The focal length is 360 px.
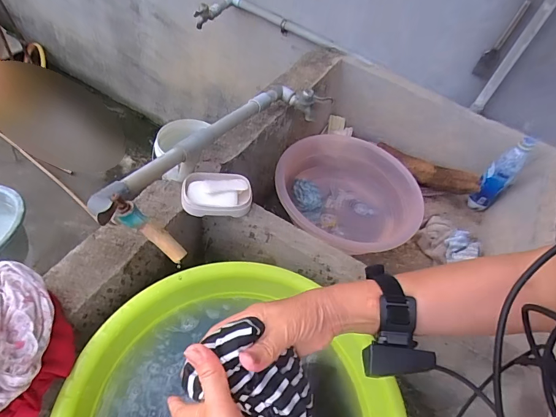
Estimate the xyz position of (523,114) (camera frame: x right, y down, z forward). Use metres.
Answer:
(0.743, -0.283, 1.089)

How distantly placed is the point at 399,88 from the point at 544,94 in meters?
0.44

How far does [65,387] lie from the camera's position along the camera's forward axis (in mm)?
452

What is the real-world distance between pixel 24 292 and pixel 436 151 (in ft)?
3.92

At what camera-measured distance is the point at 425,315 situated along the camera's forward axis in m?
0.39

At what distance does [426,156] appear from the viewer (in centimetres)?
123.1

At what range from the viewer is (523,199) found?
1015 mm

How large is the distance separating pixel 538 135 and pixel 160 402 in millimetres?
1217

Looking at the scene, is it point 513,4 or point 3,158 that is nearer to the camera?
point 513,4

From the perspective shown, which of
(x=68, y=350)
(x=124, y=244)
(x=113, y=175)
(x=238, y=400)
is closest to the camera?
(x=238, y=400)

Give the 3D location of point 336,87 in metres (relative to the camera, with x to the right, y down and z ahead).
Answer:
(0.200, -0.415, 1.240)

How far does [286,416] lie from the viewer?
1.070 feet

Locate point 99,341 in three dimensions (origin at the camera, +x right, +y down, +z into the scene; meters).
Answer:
(-0.248, 0.184, 0.500)

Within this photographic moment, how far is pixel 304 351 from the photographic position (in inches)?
15.39

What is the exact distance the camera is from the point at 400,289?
390mm

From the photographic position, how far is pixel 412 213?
3.244 feet

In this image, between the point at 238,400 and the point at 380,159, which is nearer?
the point at 238,400

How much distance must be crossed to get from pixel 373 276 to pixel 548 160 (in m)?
0.90

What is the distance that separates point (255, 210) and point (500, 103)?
0.90 meters

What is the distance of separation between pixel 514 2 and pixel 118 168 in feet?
6.66

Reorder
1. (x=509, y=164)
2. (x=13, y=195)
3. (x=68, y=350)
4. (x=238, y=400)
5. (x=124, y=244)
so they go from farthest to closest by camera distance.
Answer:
(x=13, y=195)
(x=509, y=164)
(x=124, y=244)
(x=68, y=350)
(x=238, y=400)

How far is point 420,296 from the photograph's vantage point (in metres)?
0.38

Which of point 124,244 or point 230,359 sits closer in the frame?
point 230,359
